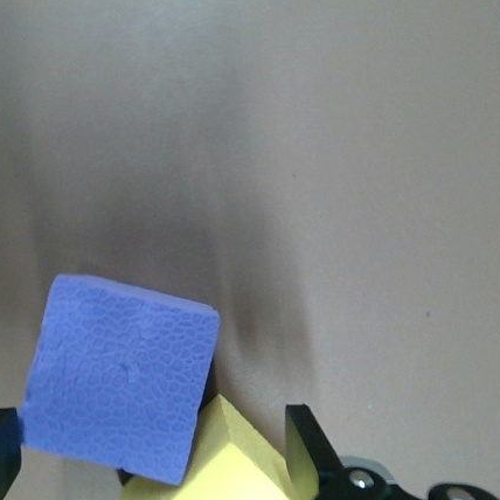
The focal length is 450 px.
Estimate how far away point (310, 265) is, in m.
0.212
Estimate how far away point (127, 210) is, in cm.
21.5
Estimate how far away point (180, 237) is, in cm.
21.4
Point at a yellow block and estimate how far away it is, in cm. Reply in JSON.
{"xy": [235, 486], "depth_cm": 14.8}
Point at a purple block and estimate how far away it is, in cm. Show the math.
Location: (118, 373)
Endpoints: (35, 356), (201, 397)
Size in pixels = √((201 − 35)² + (397 − 356)²) = 171 px
Real size ≈ 5.7 cm
Distance = focal length × real size / size in pixels = 450 × 5.7 / 171 = 15.0 cm
